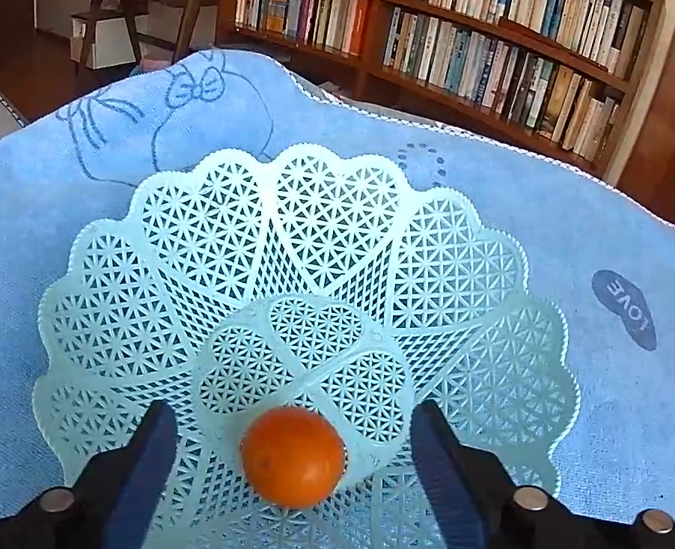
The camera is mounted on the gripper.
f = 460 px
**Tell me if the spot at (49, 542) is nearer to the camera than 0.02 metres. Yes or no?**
No.

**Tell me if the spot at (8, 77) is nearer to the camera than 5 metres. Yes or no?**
Yes.

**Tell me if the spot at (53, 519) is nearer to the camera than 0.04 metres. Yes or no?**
No.

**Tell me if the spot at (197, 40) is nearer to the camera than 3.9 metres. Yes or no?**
Yes.

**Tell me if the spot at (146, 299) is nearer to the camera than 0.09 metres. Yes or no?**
No.

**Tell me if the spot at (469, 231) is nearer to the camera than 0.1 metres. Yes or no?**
No.

